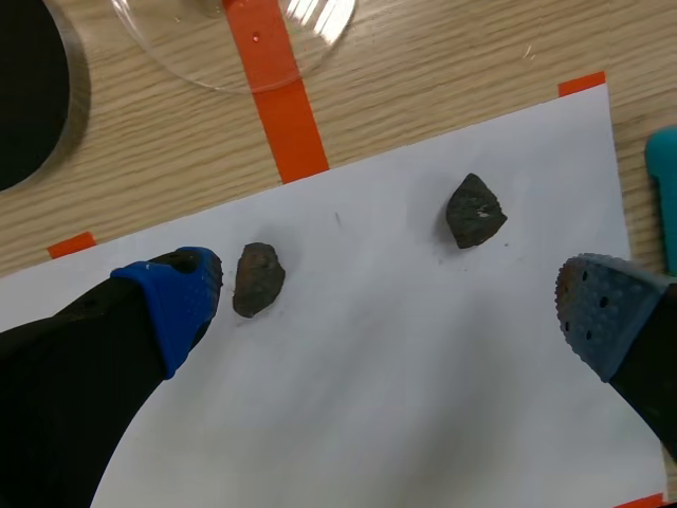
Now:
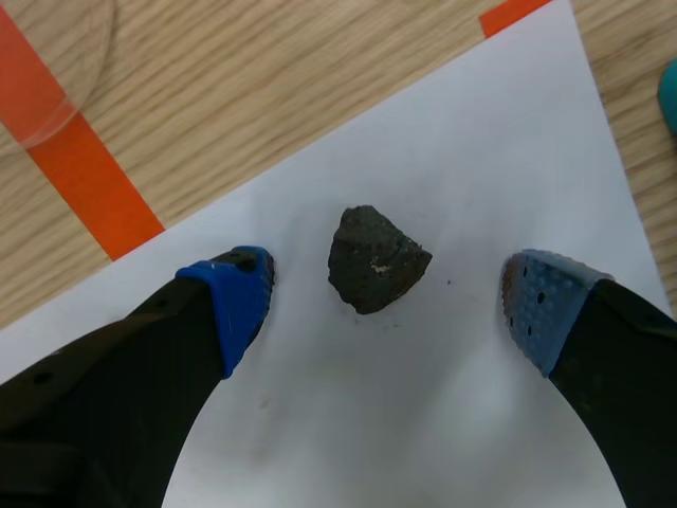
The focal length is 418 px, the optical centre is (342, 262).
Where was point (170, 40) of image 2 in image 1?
[376, 50]
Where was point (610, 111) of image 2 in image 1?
[618, 155]
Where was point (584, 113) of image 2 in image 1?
[604, 153]
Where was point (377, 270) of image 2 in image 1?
[480, 215]
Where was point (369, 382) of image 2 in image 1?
[437, 310]
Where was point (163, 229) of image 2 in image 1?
[328, 168]
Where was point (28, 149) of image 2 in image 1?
[254, 93]
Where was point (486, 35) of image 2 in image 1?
[559, 95]
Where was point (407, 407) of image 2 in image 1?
[458, 335]
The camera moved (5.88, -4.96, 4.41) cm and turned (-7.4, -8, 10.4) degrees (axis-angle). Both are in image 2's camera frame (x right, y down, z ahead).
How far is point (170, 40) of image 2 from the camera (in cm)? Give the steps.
Same point in image 1: (376, 50)
Lens distortion: small
With the camera's turn undone = (376, 50) rotated by (7.4, 8, -10.4) degrees = (392, -36)
Shift in x = 392 - 170 = 222 px
Pixels from centre = 392 - 342 = 50 px
Depth = (focal length * move right - pixels from centre * move ahead) / shift = (418 * 5.88 - 50 * 4.41) / 222 = (2457.84 - 220.5) / 222 = 2237.34 / 222 = 10.1 cm
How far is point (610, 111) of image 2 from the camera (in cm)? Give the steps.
Same point in image 1: (618, 155)
Lens distortion: small
With the camera's turn undone = (618, 155) rotated by (7.4, 8, -10.4) degrees = (695, 16)
Shift in y = 16 - 111 = -95 px
Pixels from centre = 16 - 262 = -246 px
Depth = (focal length * move down - pixels from centre * move ahead) / shift = (418 * (-4.96) - (-246) * 4.41) / (-95) = (-2073.28 - (-1084.86)) / (-95) = -988.42 / (-95) = 10.4 cm
